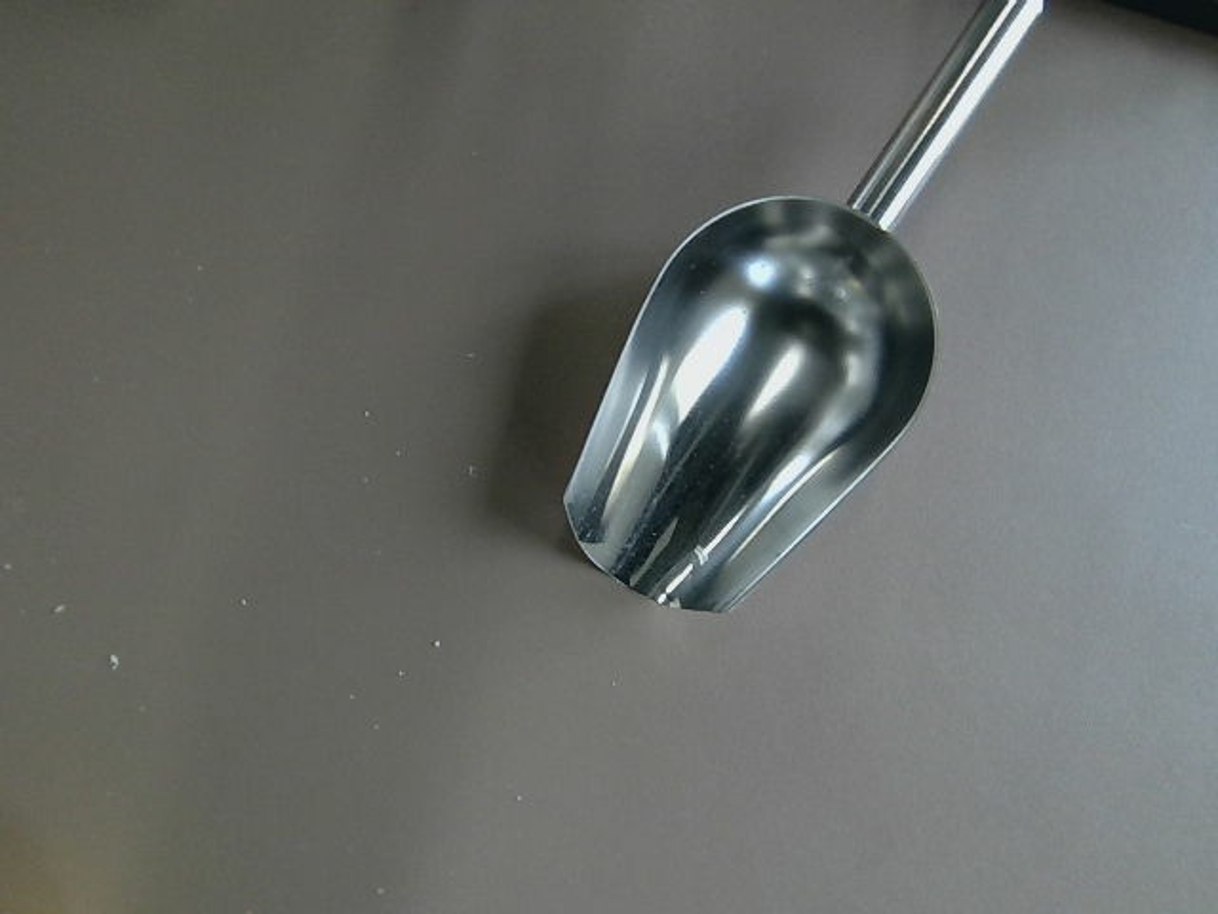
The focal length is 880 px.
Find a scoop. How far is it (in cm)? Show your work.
Location: (771, 372)
Edges: (697, 230), (933, 341)
Size in the image = √((933 − 697)² + (341 − 230)²) = 261 px
Physical size ≈ 8.7 cm
Depth = focal length × physical size / size in the image = 880 × 8.7 / 261 = 29.3 cm
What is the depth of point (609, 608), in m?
0.323
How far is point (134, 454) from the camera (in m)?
0.320
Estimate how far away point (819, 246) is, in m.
0.305
